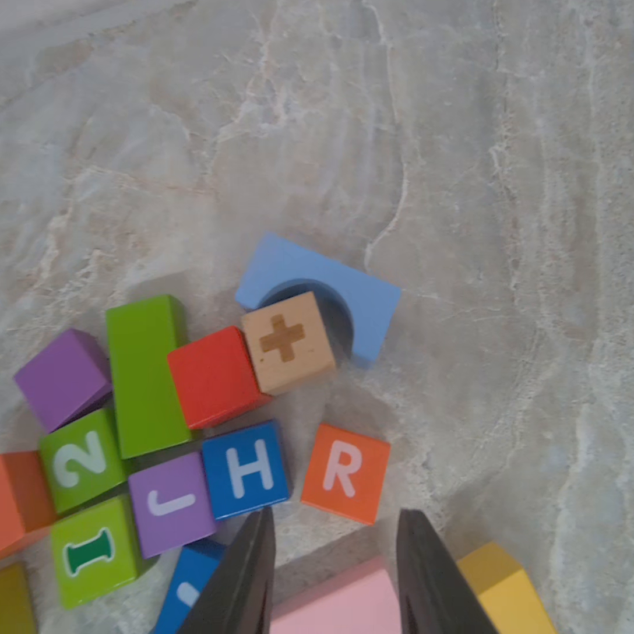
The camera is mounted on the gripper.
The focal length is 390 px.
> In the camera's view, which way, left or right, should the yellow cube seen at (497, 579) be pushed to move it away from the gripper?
right
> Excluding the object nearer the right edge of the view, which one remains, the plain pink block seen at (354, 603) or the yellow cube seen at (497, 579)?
the plain pink block
